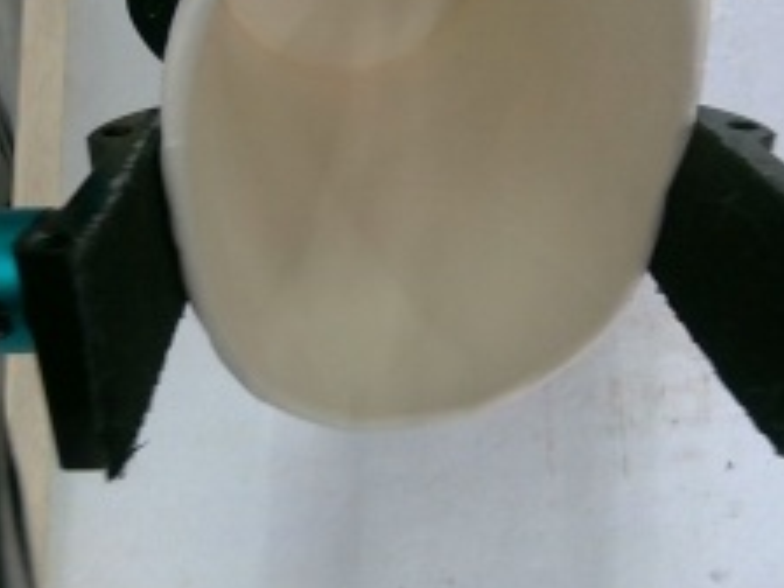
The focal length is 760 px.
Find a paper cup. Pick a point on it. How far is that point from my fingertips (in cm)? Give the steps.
Where the fingertips would meet: pixel (420, 242), depth ≈ 11.2 cm
Paper cup: pixel (435, 54), depth ≈ 14.5 cm
Ahead = object depth - fingertip depth = 14.5 - 11.2 = 3.3 cm
Right of the fingertips ≈ 0.5 cm
Down from the fingertips ≈ -3.4 cm
Straight-line distance = sqrt(ahead^2 + right^2 + down^2) = sqrt(3.3^2 + 0.5^2 + (-3.4)^2) = 4.8 cm
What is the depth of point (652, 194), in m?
0.10
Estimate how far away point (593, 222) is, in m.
0.11
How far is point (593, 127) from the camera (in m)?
0.11
